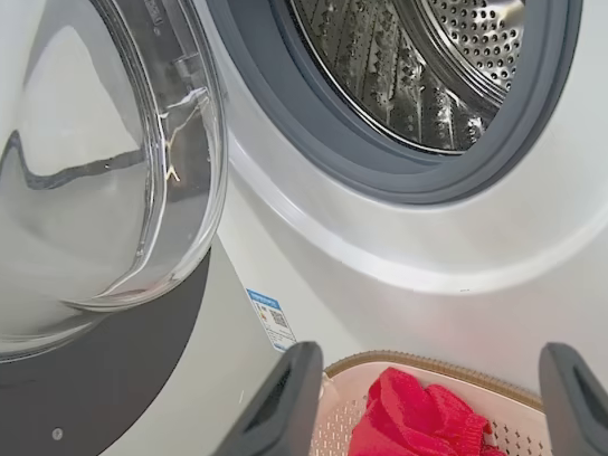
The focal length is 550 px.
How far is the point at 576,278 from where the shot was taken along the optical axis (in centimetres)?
35.1

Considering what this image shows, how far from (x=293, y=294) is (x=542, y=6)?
1.451ft

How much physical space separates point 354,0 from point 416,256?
0.321 m

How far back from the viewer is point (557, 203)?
0.355 meters

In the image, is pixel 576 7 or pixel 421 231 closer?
pixel 576 7

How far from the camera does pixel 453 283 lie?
0.457 metres

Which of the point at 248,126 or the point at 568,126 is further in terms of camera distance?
the point at 248,126

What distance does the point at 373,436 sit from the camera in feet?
1.431

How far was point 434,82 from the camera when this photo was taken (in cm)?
66.4

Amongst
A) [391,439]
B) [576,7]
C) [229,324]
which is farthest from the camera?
[229,324]

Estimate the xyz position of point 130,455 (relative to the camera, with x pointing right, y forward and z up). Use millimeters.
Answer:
(-223, 742, -296)

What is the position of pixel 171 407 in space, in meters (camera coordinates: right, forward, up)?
(-0.182, 0.797, -0.252)

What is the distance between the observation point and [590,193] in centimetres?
32.9

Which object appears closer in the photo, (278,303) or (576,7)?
(576,7)

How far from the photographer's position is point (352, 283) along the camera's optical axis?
0.555m

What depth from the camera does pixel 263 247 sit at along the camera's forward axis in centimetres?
64.8

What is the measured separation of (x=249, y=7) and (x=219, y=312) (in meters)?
0.568

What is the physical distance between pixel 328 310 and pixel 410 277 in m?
0.152

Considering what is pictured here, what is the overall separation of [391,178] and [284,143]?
12.8cm

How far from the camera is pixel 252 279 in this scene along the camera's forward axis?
71.5 cm

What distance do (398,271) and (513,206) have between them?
0.150m

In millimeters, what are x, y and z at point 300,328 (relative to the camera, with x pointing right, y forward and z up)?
(-4, 698, -127)

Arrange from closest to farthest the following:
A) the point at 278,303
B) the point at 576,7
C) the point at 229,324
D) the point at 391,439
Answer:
the point at 576,7
the point at 391,439
the point at 278,303
the point at 229,324
